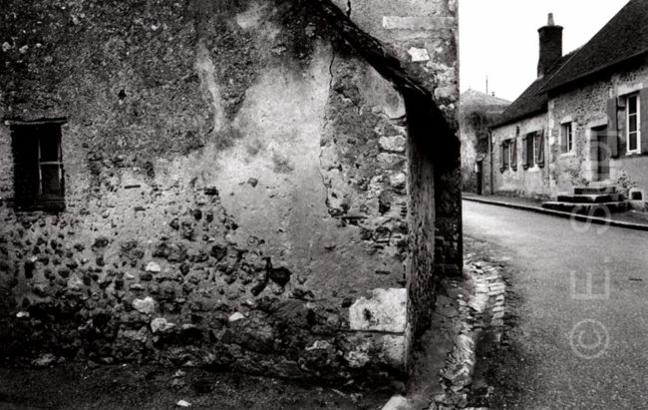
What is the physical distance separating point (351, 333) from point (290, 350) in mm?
544

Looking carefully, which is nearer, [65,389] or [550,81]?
[65,389]

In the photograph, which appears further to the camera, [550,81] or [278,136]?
[550,81]

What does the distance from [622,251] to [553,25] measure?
1927cm

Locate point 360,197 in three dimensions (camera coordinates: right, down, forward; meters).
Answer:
(0.29, -0.06, 4.11)

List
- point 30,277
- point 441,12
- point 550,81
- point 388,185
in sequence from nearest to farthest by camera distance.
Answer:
1. point 388,185
2. point 30,277
3. point 441,12
4. point 550,81

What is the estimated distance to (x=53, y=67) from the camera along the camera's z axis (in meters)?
4.74

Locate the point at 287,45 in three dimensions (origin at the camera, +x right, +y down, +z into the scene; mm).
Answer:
(-297, -1304, 4207)

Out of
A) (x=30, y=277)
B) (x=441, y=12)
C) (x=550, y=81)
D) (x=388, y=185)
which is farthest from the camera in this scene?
(x=550, y=81)

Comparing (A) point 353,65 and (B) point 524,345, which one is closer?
(A) point 353,65

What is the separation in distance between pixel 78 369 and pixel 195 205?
188 centimetres

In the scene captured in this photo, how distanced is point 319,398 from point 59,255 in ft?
9.00

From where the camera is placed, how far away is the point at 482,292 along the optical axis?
285 inches

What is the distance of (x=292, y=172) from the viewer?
166 inches

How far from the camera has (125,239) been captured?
4.60 m

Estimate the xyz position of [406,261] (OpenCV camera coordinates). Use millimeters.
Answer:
(656, 453, 4105)

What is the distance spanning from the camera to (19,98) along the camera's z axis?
4.84 metres

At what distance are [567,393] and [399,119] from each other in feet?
8.58

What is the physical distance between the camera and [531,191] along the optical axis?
23172 millimetres

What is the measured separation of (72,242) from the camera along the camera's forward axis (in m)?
4.75

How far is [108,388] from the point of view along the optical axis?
437 centimetres

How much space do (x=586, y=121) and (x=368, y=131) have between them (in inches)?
642

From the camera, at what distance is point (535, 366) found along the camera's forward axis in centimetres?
472
